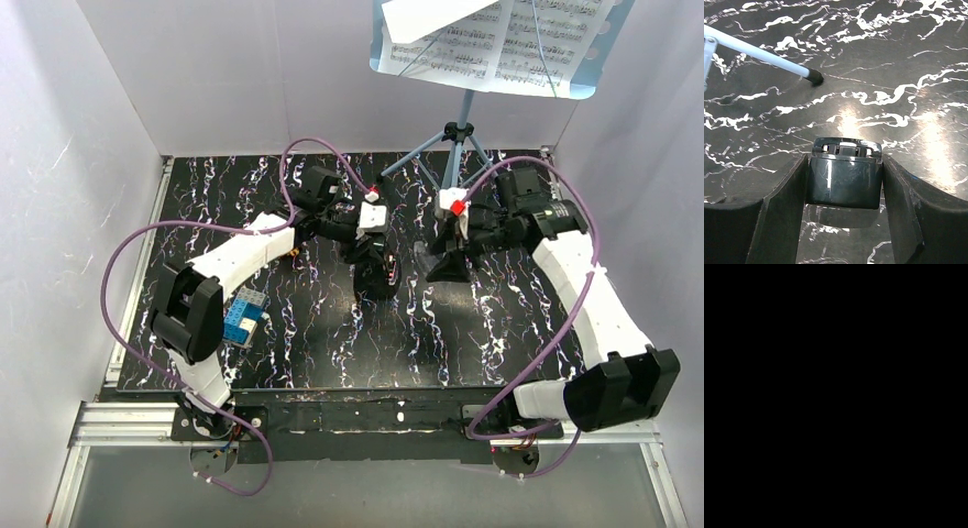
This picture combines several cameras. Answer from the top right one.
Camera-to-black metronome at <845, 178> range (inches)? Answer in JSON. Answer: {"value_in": 4.5}
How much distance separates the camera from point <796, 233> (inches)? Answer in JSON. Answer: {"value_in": 4.4}
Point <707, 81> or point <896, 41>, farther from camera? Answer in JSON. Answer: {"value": "point <707, 81>"}
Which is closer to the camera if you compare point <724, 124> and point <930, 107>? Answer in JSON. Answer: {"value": "point <930, 107>"}
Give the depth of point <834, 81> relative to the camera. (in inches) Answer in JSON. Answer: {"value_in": 13.9}
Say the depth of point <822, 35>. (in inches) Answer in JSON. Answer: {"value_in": 14.9}
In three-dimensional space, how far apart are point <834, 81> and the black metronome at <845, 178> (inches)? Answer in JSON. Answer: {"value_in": 10.3}
